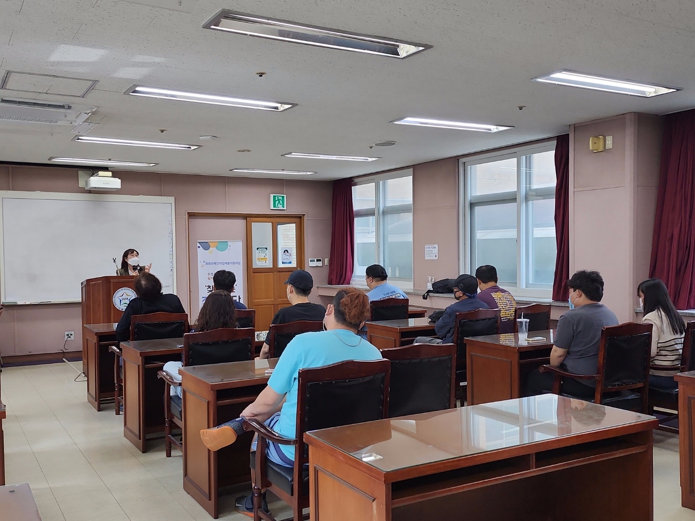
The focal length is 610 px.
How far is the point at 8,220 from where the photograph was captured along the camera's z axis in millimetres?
7992

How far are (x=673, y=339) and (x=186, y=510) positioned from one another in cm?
333

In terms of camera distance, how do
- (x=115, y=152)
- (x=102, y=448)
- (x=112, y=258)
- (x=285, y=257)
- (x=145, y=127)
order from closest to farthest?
1. (x=102, y=448)
2. (x=145, y=127)
3. (x=115, y=152)
4. (x=112, y=258)
5. (x=285, y=257)

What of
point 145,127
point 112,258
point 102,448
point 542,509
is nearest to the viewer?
point 542,509

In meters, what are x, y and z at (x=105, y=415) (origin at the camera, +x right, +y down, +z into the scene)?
(-2.15, 1.38, 5.37)

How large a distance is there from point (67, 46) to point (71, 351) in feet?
19.6

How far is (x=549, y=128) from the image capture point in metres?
6.19

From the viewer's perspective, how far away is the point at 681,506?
10.5ft

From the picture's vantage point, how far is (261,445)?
268cm

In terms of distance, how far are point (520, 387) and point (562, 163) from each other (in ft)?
10.2

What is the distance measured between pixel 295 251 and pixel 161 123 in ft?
16.4

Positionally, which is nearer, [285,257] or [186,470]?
[186,470]

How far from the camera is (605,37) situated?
3.51 metres

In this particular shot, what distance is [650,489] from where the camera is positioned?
2.02 meters

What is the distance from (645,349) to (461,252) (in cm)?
406

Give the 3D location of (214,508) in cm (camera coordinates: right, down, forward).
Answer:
(-69, 129, 316)

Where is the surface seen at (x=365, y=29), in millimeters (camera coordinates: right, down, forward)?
(97, -1268, 3316)

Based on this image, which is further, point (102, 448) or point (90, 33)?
point (102, 448)

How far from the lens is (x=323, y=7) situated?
299cm

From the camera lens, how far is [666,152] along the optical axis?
5.65 metres

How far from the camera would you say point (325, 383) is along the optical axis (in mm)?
2402

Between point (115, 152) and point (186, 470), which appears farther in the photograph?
point (115, 152)

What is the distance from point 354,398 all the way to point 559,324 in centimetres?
206
